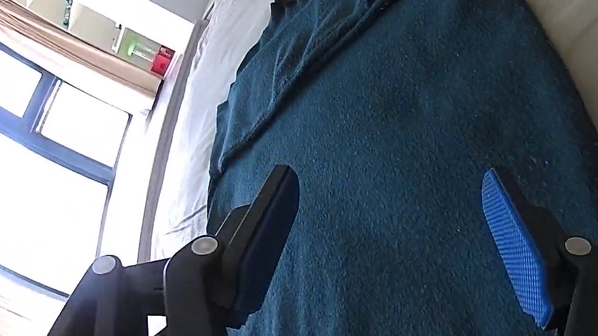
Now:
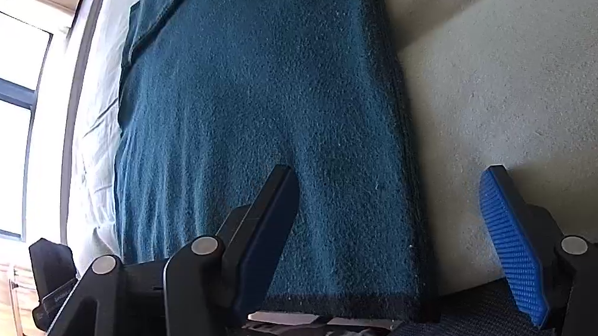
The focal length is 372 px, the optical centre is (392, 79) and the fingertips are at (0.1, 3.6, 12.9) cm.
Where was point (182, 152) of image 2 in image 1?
[298, 300]
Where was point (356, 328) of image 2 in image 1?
out of view
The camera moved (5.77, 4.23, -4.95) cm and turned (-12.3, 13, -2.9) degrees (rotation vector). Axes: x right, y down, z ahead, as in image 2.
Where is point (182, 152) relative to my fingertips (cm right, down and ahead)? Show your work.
In image 1: (298, 300)
Lens distortion: too large to triangulate
Depth ≈ 29.0 cm
Right of the camera ≈ -18.8 cm
Down from the camera ≈ 6.6 cm
From the fingertips = (right, down, depth) - fingertips = (-18.8, 6.6, 29.0) - (0.1, 3.6, 12.9) = (-18.9, 3.0, 16.1) cm
Between the fingers? no
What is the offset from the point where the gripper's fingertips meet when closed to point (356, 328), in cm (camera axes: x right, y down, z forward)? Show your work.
In image 1: out of view, so can't triangulate
Depth ≈ 22.0 cm
Right of the camera ≈ -2.6 cm
Down from the camera ≈ 17.7 cm
From the fingertips = (right, down, depth) - fingertips = (-2.6, 17.7, 22.0) - (0.1, 3.6, 12.9) = (-2.7, 14.1, 9.1) cm
Between the fingers? no
